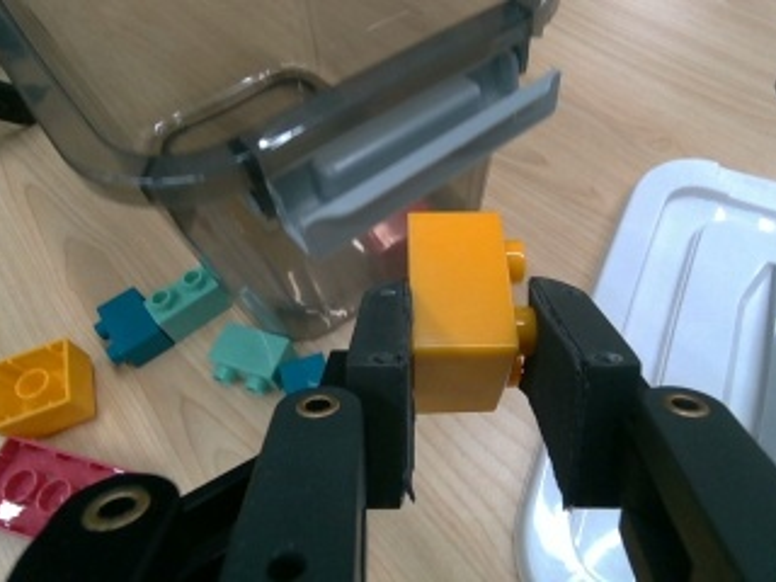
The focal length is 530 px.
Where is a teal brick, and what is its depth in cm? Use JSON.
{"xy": [187, 304], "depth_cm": 23.6}
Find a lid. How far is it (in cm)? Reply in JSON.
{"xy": [769, 292], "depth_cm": 23.7}
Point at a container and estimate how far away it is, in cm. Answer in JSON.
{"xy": [294, 117], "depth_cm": 13.4}
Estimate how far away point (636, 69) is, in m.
0.34
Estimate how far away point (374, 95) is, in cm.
14.2
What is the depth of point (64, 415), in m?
0.21
